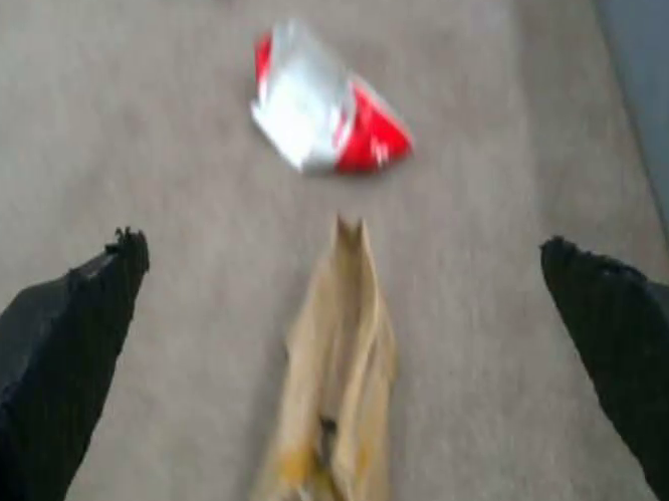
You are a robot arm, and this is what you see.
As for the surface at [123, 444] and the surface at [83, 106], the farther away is the surface at [83, 106].
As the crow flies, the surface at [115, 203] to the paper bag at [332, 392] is 21.8 cm.
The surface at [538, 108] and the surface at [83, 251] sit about 47.7 cm from each other.
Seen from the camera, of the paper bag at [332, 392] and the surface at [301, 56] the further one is the surface at [301, 56].
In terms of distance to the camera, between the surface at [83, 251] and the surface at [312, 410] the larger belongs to the surface at [83, 251].
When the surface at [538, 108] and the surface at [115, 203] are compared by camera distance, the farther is the surface at [538, 108].
